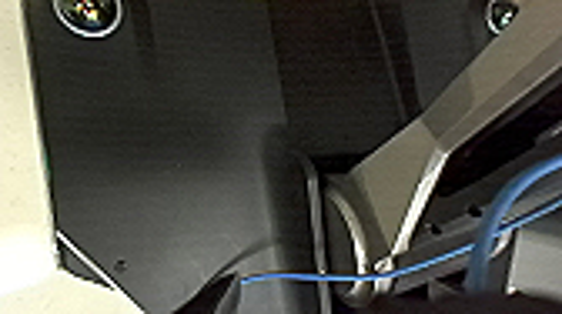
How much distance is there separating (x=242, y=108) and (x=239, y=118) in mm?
11

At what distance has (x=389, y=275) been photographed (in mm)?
239

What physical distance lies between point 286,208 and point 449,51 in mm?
335

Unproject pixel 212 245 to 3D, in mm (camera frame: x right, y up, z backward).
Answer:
(-65, -85, -290)

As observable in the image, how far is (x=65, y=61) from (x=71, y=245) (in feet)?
0.53

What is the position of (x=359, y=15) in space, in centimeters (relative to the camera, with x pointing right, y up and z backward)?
(10.7, 19.4, -41.3)

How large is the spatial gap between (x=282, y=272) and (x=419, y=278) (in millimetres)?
126

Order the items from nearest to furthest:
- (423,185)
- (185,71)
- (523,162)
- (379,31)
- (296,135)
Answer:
(523,162) → (423,185) → (185,71) → (296,135) → (379,31)

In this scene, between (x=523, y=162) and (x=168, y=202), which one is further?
(x=168, y=202)

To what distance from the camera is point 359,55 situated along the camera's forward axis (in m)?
0.41

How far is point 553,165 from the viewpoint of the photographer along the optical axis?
0.12m

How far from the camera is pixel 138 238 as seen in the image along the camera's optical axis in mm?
275

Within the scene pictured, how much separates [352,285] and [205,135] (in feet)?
0.64

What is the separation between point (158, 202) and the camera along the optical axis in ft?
0.93

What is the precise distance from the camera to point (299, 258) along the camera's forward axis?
30.9 centimetres

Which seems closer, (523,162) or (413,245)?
(523,162)

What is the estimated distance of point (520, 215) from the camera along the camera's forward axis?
0.616ft

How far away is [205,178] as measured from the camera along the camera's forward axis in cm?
29.5

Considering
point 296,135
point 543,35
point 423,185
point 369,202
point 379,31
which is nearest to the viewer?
point 543,35

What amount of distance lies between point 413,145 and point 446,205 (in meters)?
0.06

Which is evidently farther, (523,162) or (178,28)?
(178,28)

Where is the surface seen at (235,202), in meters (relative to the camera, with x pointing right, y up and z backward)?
(-0.044, -0.044, -0.299)

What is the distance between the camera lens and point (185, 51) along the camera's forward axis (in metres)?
0.31
